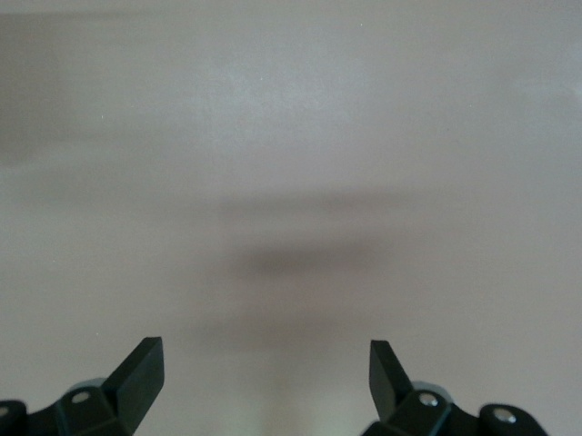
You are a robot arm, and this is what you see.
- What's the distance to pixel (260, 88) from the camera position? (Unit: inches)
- Looking through the camera, pixel (260, 88) is about 20.0 inches away.
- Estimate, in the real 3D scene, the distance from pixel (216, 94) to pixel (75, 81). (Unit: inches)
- The Euclidean distance from pixel (216, 94) to pixel (75, 81) measures 8.1 inches.
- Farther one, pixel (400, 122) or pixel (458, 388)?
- In this photo, of pixel (400, 122) and pixel (458, 388), the more distant one is pixel (458, 388).
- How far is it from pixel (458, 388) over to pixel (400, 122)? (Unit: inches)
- The distance of pixel (458, 388) from pixel (400, 122) is about 18.7 inches.
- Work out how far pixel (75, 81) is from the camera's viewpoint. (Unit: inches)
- Pixel (75, 81) appears at a camera distance of 19.8 inches.
